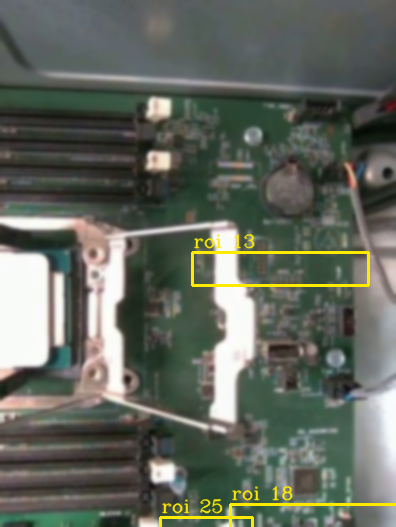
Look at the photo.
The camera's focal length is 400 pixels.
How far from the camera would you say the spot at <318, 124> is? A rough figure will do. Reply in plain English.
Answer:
The camera depth at the spot at <318, 124> is 175 mm.
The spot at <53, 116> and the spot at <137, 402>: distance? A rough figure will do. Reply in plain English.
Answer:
The 3D distance between the spot at <53, 116> and the spot at <137, 402> comes to 120 mm.
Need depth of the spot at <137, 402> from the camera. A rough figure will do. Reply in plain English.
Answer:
The camera depth at the spot at <137, 402> is 160 mm.
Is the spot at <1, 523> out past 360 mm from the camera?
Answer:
No.
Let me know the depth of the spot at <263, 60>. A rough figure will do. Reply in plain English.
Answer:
The spot at <263, 60> has a depth from the camera of 148 mm.
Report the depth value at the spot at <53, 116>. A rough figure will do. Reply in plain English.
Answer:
From the viewpoint of this photo, the spot at <53, 116> is 161 mm away.
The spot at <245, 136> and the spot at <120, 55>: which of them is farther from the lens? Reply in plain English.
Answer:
Of the spot at <245, 136> and the spot at <120, 55>, the camera is farther from the spot at <245, 136>.
